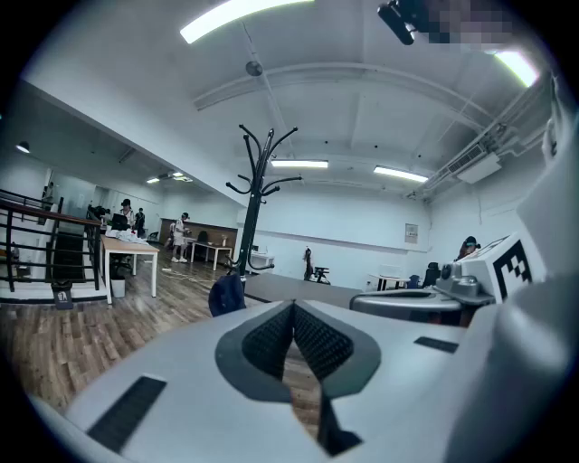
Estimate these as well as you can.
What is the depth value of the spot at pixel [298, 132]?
The spot at pixel [298, 132] sits about 244.2 centimetres away.
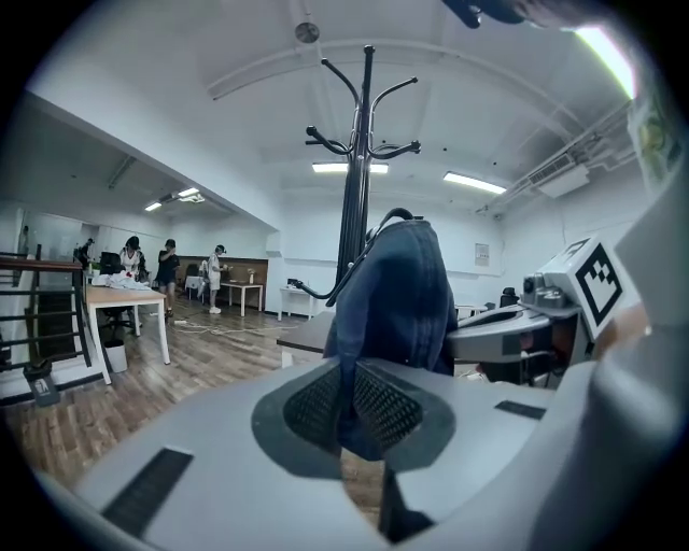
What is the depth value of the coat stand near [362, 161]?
The coat stand near [362, 161] sits about 31.2 centimetres away.
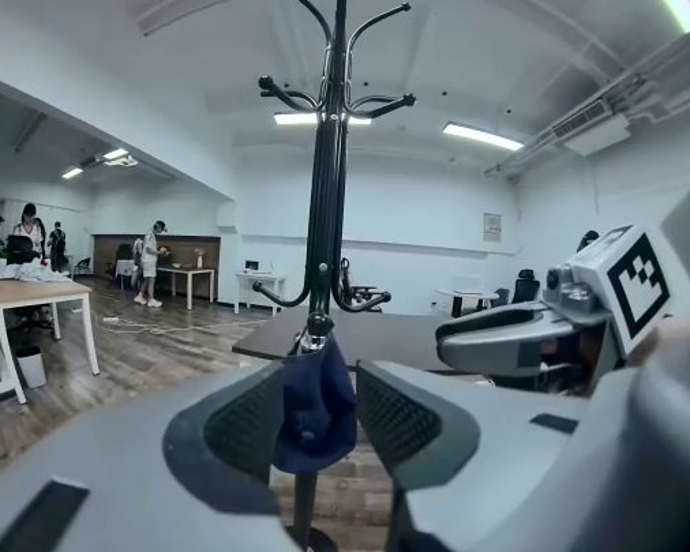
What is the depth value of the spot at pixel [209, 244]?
The spot at pixel [209, 244] sits about 356.4 centimetres away.
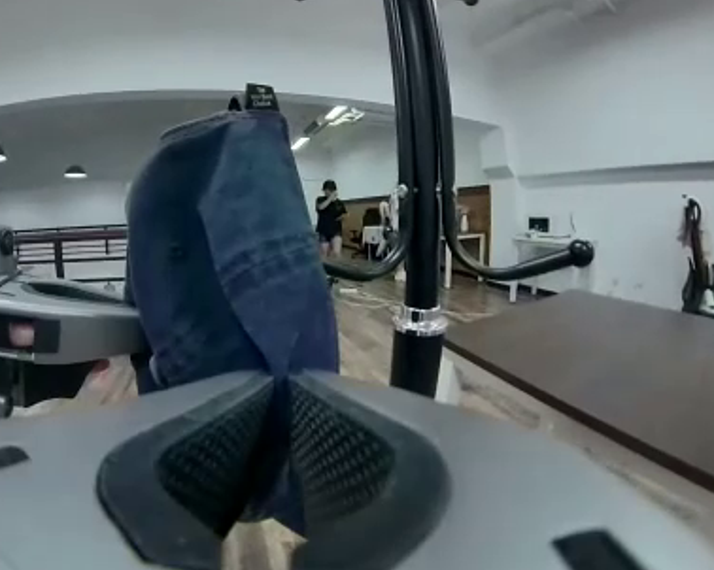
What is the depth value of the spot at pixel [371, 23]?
The spot at pixel [371, 23] sits about 222.9 centimetres away.
